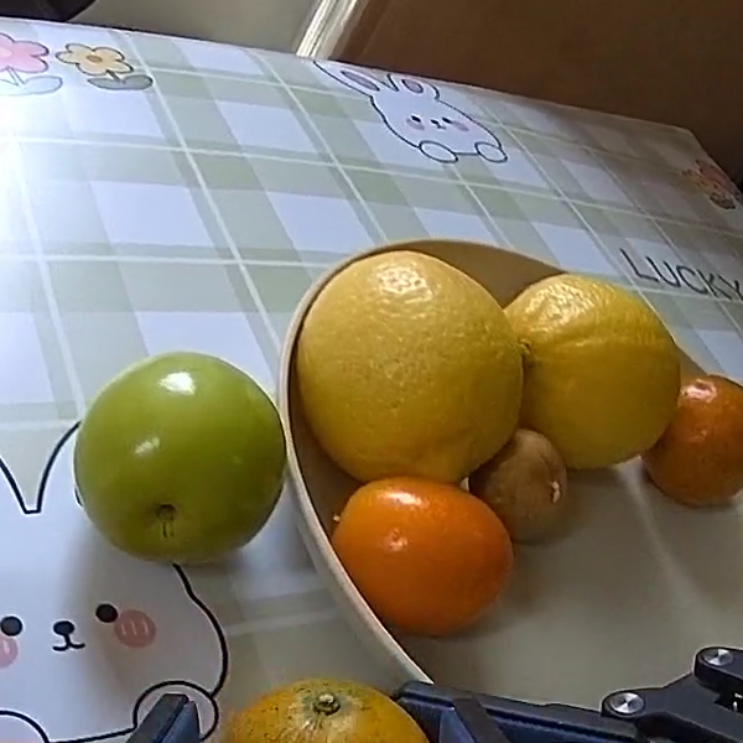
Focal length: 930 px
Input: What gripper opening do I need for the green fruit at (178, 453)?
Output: 4.3 centimeters
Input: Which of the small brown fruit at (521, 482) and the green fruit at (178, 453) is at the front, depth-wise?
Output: The green fruit
